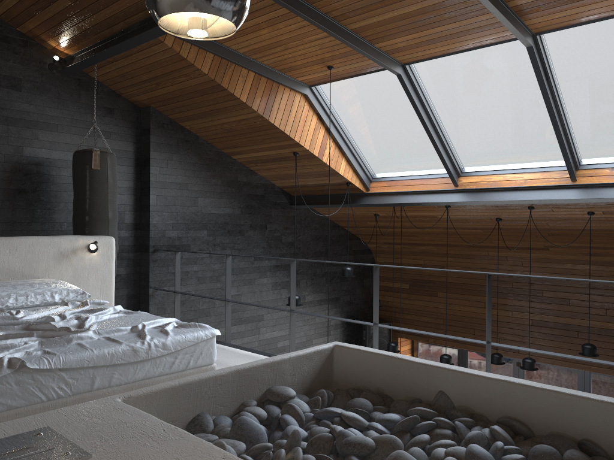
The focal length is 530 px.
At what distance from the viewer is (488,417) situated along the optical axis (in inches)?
89.4

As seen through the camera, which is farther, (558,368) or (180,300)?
(558,368)

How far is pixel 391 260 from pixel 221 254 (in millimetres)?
4647

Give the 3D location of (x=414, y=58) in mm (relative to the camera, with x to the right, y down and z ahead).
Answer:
(1068, -1693, 5274)

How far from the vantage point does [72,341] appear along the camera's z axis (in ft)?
8.49

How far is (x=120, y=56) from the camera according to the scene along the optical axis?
17.7ft

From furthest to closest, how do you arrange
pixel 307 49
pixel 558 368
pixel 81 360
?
pixel 558 368 → pixel 307 49 → pixel 81 360

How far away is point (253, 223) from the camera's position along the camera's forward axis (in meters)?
7.57

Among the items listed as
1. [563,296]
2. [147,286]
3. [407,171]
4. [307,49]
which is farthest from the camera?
[563,296]

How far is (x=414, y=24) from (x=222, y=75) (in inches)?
77.9

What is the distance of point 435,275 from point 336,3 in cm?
564

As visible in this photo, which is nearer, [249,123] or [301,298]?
[249,123]

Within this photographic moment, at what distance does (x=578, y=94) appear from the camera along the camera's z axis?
4.92 meters

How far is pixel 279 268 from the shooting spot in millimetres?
7975

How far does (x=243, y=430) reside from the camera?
2.10 meters

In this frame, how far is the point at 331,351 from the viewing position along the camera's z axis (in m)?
2.83

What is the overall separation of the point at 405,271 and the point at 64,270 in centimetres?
627

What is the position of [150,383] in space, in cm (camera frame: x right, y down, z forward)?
(-79, 78, 269)

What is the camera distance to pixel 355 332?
9370mm

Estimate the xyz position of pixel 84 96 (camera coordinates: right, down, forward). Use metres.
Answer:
(-2.49, -1.49, 5.96)

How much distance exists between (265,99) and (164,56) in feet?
3.87

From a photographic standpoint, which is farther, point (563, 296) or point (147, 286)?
point (563, 296)

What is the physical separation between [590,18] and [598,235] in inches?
126
